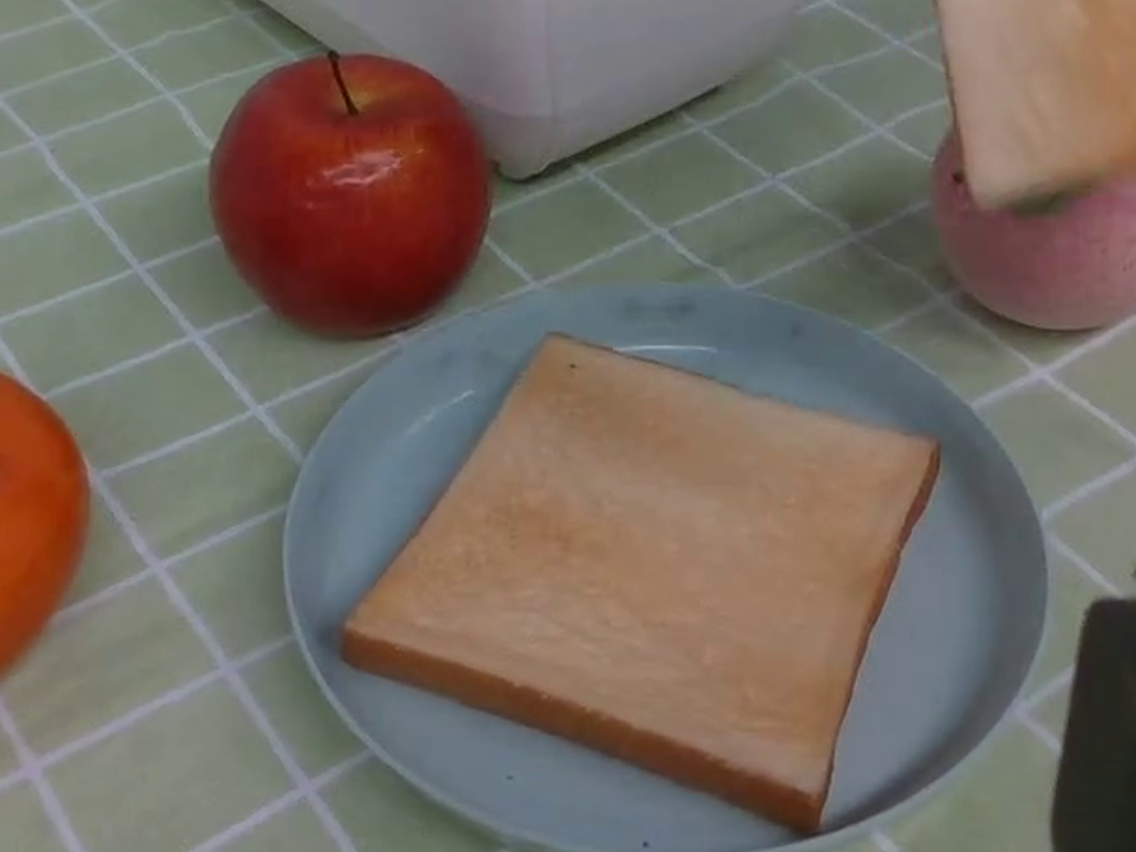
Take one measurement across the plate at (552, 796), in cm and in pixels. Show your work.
Physical size ≈ 18.6 cm
Opposite edges: (286, 581), (1047, 581)
Apparent size = 1047 - 286 = 761 px
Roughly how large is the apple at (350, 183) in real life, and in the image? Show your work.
Physical size ≈ 7.9 cm
Opposite edges: (350, 55), (350, 337)
Apparent size = 337 - 55 = 282 px
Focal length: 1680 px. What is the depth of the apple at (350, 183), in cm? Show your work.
Depth = focal length × physical size / apparent size = 1680 × 7.9 / 282 = 47.1 cm
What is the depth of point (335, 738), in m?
0.388
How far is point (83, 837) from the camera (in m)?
0.368
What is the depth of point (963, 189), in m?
0.481
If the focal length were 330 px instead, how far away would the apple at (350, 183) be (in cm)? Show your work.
Depth = focal length × physical size / apparent size = 330 × 7.9 / 282 = 9.2 cm
